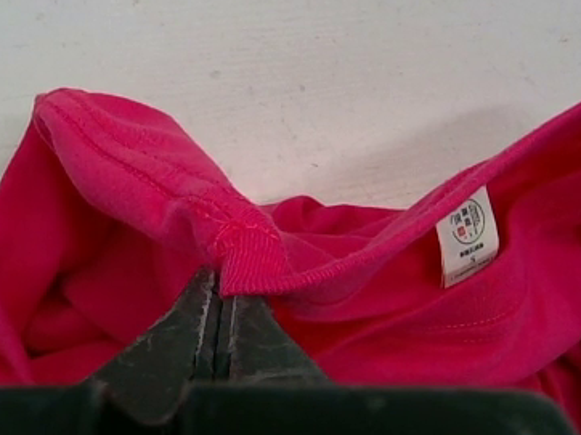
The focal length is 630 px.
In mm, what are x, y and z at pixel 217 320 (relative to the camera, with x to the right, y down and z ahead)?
(-13, 18, 108)

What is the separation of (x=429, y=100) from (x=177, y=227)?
0.623 ft

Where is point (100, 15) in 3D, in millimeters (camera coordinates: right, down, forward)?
(-89, -94, 287)

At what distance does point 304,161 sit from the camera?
28.7 cm

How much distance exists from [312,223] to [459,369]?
85 millimetres

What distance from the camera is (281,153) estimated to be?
0.940 ft

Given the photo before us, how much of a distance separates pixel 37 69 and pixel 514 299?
0.219 meters

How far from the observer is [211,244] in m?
0.140

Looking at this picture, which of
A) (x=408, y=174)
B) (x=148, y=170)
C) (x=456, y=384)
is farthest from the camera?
(x=408, y=174)

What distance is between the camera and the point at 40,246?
0.222 metres

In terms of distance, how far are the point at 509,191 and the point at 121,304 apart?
0.482ft

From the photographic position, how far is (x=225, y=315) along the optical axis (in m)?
0.111

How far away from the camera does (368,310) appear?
19.7 centimetres

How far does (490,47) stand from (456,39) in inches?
0.70

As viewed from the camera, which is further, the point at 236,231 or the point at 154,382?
the point at 236,231

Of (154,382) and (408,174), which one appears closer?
(154,382)

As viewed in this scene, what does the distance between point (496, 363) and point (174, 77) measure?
0.594 feet

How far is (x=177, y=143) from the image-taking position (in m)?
0.185

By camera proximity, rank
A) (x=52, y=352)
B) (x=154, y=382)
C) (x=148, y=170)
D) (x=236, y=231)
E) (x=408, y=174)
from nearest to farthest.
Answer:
(x=154, y=382) → (x=236, y=231) → (x=148, y=170) → (x=52, y=352) → (x=408, y=174)

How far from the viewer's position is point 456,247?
210 millimetres

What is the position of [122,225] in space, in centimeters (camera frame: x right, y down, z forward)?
(-6.3, 0.3, 23.2)

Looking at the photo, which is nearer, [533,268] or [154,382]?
[154,382]

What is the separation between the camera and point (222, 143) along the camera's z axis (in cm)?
28.2
